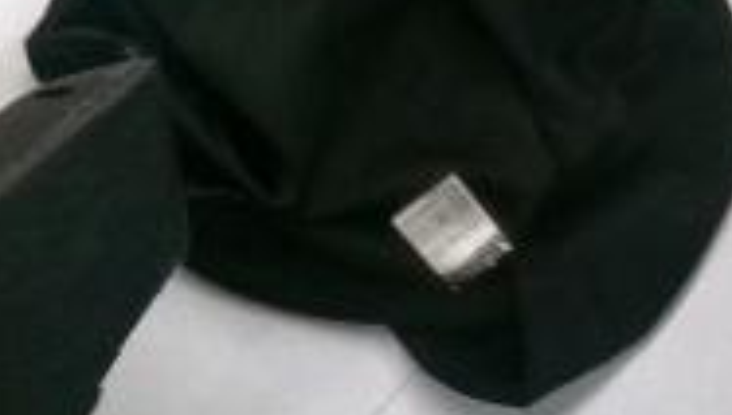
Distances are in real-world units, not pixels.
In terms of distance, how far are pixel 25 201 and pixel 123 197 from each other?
0.039 ft

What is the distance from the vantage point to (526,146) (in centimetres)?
23.1

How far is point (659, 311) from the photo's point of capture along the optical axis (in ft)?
0.793

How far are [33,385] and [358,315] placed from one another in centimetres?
17.1

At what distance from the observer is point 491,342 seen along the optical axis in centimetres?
23.4

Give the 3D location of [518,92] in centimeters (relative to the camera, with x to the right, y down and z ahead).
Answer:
(4.3, -3.3, 23.7)

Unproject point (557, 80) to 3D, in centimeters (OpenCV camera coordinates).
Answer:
(5.7, -3.8, 24.7)

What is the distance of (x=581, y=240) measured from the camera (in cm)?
23.3

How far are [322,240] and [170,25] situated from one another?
73mm

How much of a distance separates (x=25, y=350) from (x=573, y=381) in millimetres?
195

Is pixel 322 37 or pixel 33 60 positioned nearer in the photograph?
pixel 322 37

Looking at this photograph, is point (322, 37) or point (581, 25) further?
point (581, 25)

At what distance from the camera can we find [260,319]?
0.246 metres

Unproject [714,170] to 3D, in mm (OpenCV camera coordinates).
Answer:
(110, -12, 254)

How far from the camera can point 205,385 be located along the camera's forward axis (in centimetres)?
23.6

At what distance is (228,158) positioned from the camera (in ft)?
0.761

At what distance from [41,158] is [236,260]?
0.569 feet

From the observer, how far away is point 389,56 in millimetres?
234

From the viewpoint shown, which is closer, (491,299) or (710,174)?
(491,299)

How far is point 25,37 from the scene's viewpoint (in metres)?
0.272

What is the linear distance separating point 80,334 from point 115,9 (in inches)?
7.87
